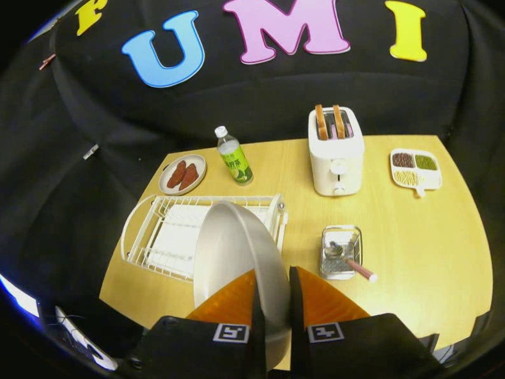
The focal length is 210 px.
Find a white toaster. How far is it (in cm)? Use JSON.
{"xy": [335, 152], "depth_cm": 40.5}
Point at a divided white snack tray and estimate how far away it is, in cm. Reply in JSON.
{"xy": [415, 169], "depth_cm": 48.4}
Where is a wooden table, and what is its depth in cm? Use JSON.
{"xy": [429, 248], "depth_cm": 35.1}
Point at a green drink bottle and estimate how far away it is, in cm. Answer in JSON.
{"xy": [234, 156], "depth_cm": 51.8}
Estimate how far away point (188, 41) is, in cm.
45.8
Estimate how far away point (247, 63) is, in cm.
54.3
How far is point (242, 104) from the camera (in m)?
0.672
